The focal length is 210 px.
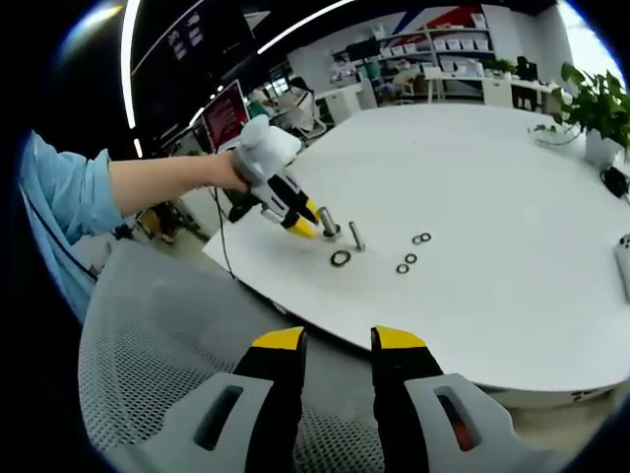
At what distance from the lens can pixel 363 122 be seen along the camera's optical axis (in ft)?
3.00

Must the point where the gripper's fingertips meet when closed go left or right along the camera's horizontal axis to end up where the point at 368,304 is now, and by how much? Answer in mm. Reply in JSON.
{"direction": "right", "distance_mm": 44}

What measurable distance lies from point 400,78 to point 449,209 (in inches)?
182.01

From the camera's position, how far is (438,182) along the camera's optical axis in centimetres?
39.9

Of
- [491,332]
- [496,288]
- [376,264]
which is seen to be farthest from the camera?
[376,264]

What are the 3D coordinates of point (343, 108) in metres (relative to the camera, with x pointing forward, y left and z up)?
(3.022, -0.237, 2.137)

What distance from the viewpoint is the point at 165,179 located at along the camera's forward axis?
0.23m

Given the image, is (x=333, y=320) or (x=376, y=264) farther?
(x=376, y=264)

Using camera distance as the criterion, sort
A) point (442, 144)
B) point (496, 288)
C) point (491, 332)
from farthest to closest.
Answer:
point (442, 144), point (496, 288), point (491, 332)

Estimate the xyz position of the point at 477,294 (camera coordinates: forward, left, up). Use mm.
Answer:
(215, -196, -76)

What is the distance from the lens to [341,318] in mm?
273

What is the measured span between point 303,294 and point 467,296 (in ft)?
0.81

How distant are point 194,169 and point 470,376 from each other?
44.4cm

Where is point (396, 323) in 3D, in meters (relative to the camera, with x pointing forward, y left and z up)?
(0.239, -0.086, -0.111)

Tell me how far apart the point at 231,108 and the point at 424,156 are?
0.75 metres

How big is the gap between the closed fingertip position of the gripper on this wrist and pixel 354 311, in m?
0.16

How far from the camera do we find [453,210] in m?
0.33

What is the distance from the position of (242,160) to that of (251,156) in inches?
0.78

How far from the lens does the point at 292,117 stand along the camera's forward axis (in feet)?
7.40

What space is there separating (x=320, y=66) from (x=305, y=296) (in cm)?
570.9

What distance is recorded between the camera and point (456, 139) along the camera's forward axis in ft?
1.68

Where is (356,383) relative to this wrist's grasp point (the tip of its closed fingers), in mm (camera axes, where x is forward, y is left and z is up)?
(74, -22, -121)

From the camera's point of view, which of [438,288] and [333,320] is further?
[333,320]

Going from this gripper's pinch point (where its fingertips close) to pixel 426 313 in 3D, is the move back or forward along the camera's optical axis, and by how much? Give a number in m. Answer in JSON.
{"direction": "forward", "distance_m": 0.103}

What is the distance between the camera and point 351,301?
0.947 ft

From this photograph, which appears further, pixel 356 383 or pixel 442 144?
pixel 442 144

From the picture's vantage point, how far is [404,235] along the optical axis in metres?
0.34
